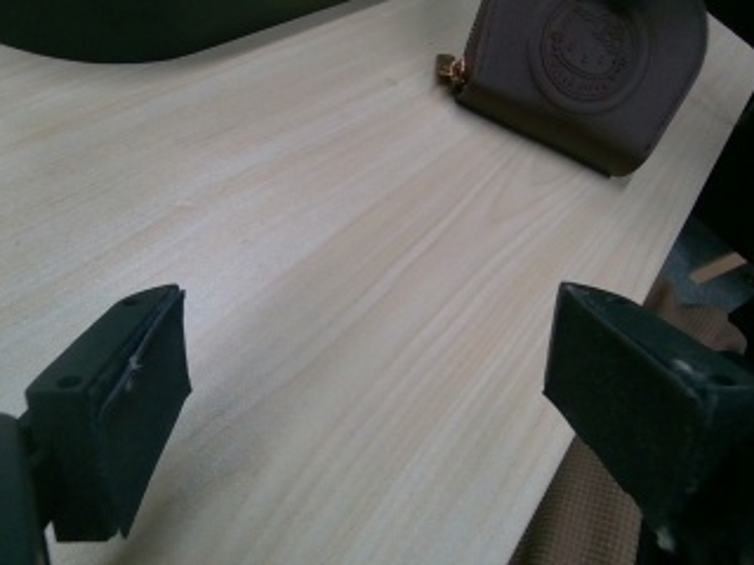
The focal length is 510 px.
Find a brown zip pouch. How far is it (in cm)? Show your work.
Position in the image: (576, 69)
Endpoints: (451, 88), (689, 88)
Apparent span = 689 − 451 = 238 px
Real span ≈ 11.8 cm
Distance from the camera = focal length × real span ÷ apparent span = 510 × 11.8 ÷ 238 = 25.3 cm
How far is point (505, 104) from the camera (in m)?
0.244
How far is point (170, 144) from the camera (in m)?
0.179
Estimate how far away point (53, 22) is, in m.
0.168
